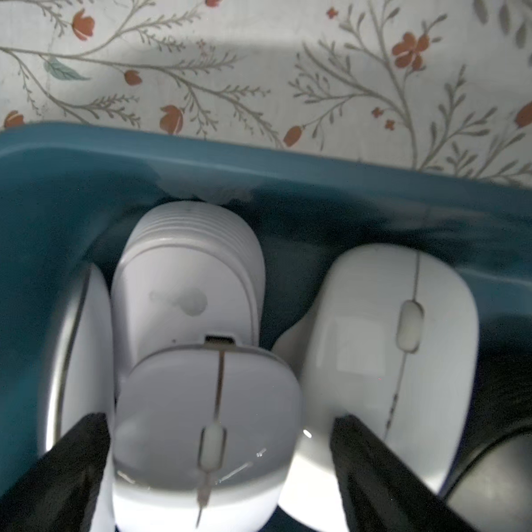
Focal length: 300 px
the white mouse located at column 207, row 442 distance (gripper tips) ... 15 millimeters
